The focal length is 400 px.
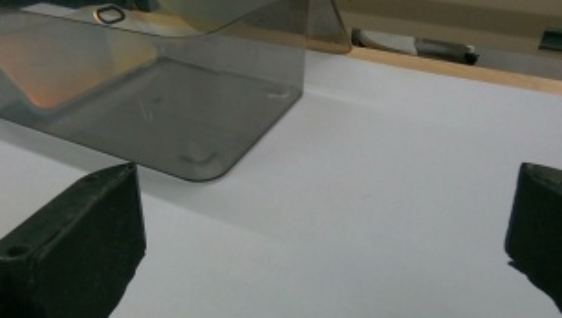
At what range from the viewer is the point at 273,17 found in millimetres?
263

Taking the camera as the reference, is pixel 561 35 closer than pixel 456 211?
No

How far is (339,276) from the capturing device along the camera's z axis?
0.200m

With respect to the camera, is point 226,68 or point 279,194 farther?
point 279,194

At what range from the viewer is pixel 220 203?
24.5 cm

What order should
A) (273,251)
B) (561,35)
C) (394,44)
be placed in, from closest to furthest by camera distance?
(273,251), (561,35), (394,44)

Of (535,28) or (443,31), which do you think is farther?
(443,31)

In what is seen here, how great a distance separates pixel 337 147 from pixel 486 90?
0.181 metres

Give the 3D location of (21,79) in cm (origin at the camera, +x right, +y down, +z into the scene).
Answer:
(-18.4, -5.6, 28.2)

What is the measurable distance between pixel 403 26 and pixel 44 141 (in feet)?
4.308

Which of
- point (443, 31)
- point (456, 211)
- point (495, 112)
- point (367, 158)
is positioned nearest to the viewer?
point (456, 211)

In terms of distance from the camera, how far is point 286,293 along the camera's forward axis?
193mm

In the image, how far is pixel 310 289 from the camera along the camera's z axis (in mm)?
194

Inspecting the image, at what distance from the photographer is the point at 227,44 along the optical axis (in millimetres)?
222

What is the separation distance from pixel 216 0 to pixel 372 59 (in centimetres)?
21.1

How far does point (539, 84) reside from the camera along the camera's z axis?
43.1 cm

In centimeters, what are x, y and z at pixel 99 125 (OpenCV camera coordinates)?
(-12.2, -2.3, 26.9)

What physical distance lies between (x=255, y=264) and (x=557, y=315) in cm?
14.5

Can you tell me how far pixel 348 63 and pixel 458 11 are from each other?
1047 mm

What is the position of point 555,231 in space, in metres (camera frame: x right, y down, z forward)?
(0.054, 0.014, 0.076)

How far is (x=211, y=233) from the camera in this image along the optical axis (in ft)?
0.738

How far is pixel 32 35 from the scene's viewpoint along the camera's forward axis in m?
0.250

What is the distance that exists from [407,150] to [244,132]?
4.73 inches
